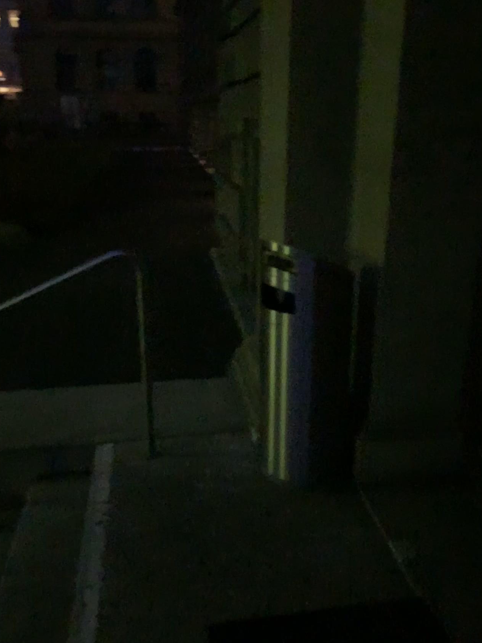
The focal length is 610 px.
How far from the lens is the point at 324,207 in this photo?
273 cm

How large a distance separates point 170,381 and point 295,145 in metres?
1.61

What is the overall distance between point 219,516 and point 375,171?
58.0 inches

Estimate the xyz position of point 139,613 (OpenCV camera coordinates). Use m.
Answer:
(-0.32, 0.92, 1.96)

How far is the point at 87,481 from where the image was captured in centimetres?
285

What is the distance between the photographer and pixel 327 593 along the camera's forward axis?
79.8 inches

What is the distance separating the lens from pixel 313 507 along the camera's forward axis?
2462 mm

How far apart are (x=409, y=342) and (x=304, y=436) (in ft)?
1.90

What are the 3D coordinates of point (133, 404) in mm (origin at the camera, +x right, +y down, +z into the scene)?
(-577, 446, 3299)

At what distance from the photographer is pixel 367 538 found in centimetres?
228

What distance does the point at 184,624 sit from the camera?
1918 mm

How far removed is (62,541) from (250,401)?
3.66 ft

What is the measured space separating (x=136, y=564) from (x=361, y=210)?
63.8 inches

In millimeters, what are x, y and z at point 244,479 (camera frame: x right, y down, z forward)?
(16, 677, 2650)

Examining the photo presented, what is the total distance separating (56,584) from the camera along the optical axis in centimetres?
229

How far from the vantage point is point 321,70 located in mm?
2542

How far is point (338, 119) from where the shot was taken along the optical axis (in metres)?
2.62
